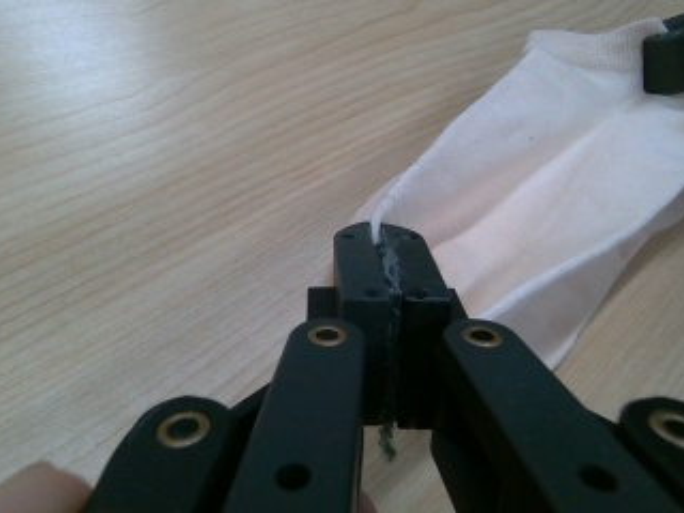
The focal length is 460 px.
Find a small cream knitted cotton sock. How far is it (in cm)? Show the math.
Position in the image: (554, 176)
Opposite edges: (483, 97), (641, 244)
Apparent span = sqrt((641 - 483)^2 + (244 - 97)^2) = 216 px
Physical span ≈ 8.6 cm
Depth = focal length * physical span / apparent span = 460 * 8.6 / 216 = 18.3 cm
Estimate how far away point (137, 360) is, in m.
0.124
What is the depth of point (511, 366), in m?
0.066
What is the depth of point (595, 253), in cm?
16.1
